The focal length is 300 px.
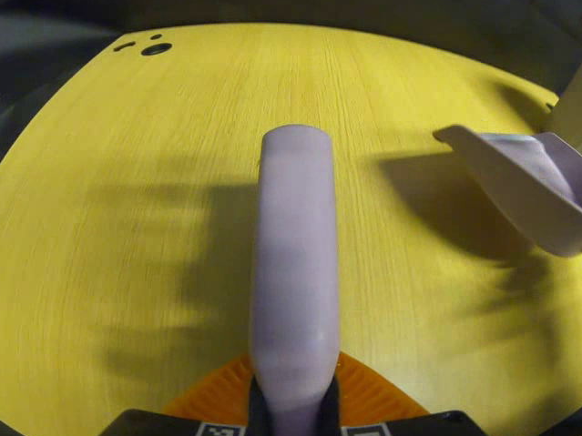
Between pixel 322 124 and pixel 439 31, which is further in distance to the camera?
pixel 439 31

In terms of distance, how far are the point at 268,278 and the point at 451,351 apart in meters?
0.157

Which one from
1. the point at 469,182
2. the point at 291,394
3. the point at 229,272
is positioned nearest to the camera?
the point at 291,394

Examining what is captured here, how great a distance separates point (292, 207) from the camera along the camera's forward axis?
0.122 m

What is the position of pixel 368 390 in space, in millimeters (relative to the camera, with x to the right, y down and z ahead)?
(30, 76, 92)

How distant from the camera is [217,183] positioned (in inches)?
8.87

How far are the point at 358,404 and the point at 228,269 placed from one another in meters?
0.131

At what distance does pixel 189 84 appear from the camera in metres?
0.298

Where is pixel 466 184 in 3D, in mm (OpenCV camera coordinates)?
(169, -37, 243)

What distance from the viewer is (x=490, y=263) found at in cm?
20.1

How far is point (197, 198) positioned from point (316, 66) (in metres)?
0.255

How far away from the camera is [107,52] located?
36.8 centimetres

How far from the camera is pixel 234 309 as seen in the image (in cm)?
17.6

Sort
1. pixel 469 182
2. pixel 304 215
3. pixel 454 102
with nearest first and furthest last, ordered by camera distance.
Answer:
pixel 304 215 < pixel 469 182 < pixel 454 102

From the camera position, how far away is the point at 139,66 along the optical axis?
32.7 centimetres

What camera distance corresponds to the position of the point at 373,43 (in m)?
0.389

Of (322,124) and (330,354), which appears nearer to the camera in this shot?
(330,354)

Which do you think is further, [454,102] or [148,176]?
[454,102]

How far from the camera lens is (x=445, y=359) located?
0.162 m

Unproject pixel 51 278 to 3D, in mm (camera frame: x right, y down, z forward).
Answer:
(-194, 55, 173)

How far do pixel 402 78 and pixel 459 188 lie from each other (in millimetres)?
204

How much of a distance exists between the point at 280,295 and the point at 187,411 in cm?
6.3

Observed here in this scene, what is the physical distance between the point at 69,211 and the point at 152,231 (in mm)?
95
